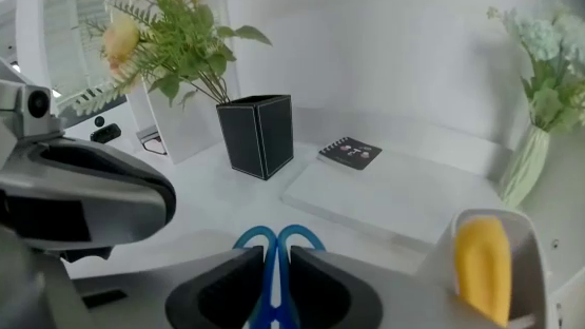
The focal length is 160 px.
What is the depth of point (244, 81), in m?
0.420
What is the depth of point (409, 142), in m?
0.246
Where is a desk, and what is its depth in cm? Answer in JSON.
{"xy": [200, 191], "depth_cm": 24.9}
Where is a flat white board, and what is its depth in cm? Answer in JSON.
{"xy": [401, 195], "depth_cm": 17.1}
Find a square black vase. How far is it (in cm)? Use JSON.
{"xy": [256, 135], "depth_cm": 21.6}
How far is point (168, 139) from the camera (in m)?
0.315
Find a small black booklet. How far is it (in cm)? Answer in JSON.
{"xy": [349, 153], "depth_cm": 25.9}
